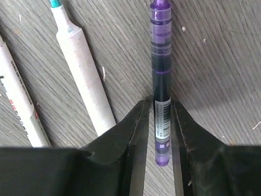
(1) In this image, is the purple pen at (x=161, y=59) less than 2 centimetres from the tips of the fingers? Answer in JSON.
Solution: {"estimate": false}
